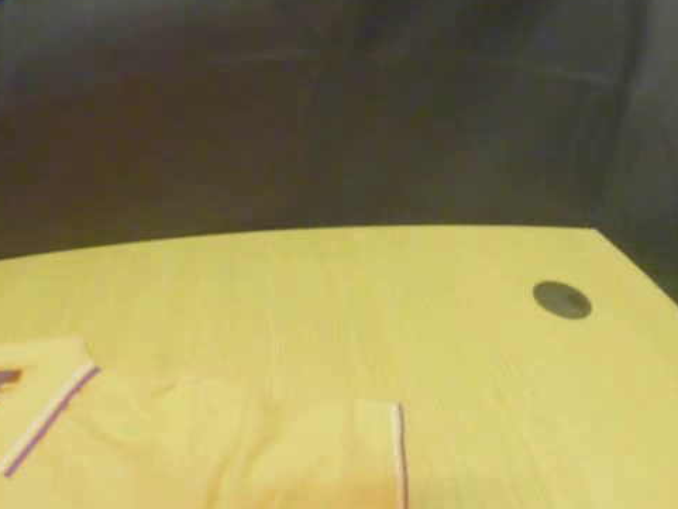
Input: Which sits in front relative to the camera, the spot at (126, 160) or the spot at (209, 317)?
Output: the spot at (209, 317)
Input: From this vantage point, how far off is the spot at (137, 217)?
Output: 45.2cm
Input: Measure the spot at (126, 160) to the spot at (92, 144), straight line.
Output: 4.3cm
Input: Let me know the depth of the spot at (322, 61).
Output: 40.2cm
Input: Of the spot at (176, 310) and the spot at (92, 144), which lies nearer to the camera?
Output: the spot at (176, 310)
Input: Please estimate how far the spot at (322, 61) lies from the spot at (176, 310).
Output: 29.3cm
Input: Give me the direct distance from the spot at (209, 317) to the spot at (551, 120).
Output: 42.0cm
